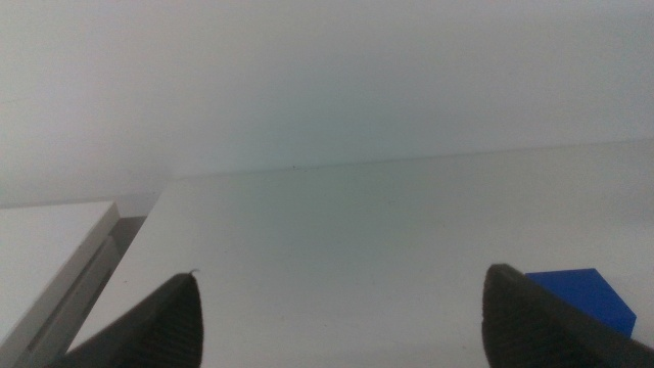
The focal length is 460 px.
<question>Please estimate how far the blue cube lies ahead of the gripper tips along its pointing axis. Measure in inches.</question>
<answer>6.4 inches or so.</answer>
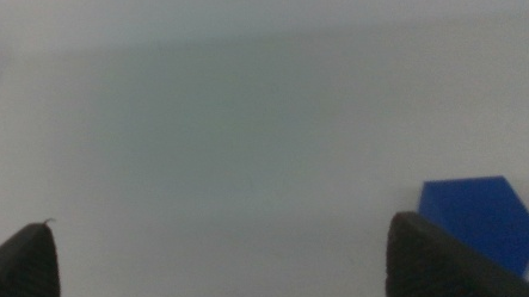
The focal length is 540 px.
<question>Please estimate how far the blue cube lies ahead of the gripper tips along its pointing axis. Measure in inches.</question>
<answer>6.8 inches or so.</answer>
